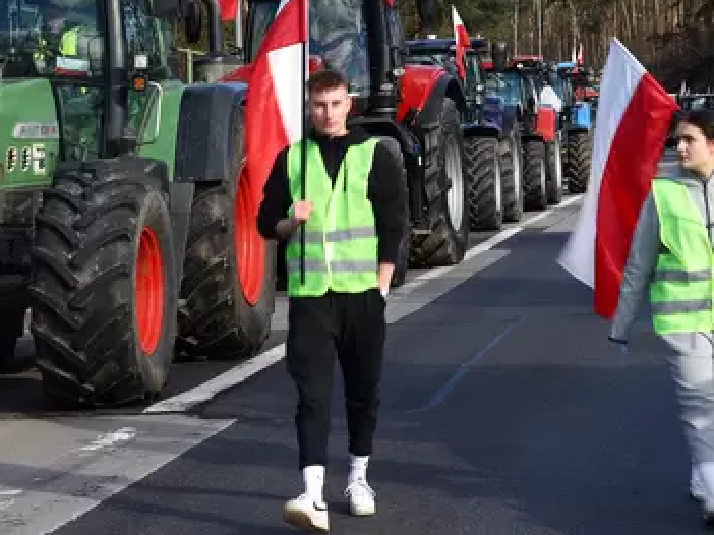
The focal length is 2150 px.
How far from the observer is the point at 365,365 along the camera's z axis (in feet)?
28.0

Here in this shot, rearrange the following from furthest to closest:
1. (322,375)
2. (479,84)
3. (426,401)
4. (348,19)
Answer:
(479,84) → (348,19) → (426,401) → (322,375)

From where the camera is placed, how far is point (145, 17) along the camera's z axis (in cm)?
1336

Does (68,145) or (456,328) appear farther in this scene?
(456,328)

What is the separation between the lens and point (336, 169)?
8.50 meters

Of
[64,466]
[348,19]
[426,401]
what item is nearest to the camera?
[64,466]

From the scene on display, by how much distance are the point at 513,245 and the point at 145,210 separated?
13838 mm

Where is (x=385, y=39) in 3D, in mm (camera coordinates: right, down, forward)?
(266, -2129, 20085)

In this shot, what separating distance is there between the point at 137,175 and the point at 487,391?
7.71 ft

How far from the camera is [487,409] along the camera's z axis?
11.5 meters

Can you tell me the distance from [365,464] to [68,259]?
3.15 m

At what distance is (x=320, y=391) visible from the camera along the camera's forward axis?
8405 mm

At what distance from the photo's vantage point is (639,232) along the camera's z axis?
8.62 m

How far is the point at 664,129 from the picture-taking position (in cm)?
907

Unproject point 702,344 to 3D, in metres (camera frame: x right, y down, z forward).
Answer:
(1.36, 0.30, 8.48)

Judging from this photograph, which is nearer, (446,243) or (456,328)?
(456,328)

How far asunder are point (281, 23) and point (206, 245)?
424 centimetres

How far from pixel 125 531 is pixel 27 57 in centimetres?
501

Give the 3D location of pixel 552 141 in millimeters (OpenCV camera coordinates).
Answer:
(3138, -2027, 34540)

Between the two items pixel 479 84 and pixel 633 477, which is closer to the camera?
pixel 633 477

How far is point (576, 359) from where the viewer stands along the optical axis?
45.3ft

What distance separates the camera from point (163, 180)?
12822mm

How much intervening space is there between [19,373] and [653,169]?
6154 mm
